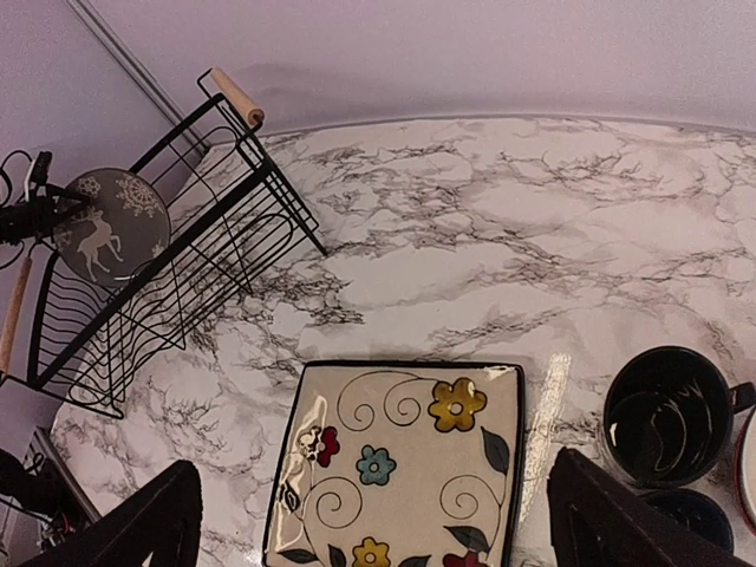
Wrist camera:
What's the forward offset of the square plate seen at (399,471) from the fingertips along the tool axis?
Estimated 14.9 centimetres.
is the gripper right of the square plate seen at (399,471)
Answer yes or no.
No.
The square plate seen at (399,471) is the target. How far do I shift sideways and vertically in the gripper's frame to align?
Move 2.6 centimetres to the right and 19.1 centimetres down.
